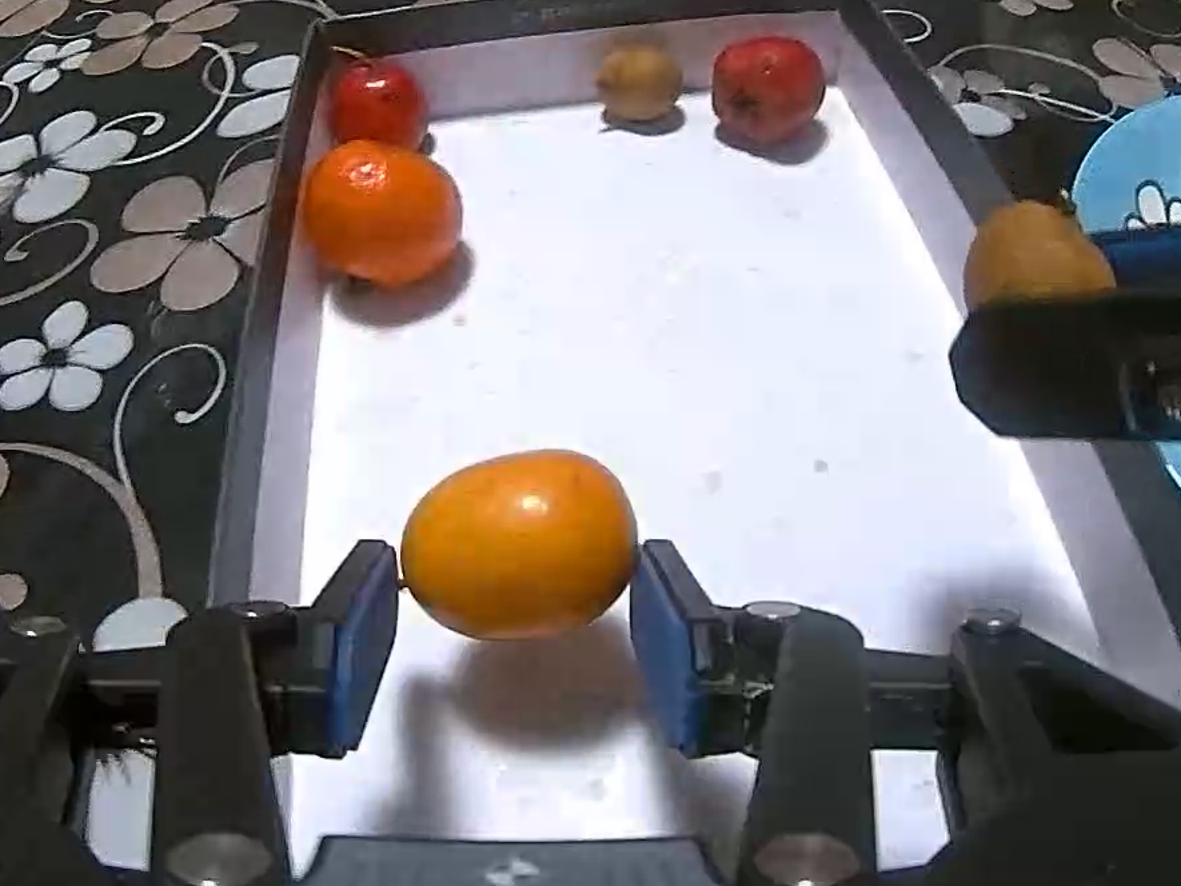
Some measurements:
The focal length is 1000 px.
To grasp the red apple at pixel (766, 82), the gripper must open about 3.4 cm.
